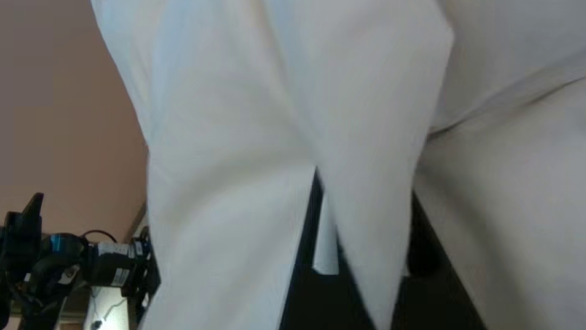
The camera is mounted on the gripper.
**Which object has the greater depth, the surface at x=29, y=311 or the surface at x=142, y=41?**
The surface at x=29, y=311

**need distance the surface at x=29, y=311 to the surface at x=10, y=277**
67 mm

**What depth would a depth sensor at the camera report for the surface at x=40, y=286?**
724 mm

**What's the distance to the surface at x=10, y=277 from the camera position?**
705 mm

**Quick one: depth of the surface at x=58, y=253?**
725 mm

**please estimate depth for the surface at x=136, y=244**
812 mm

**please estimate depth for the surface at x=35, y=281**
718 mm

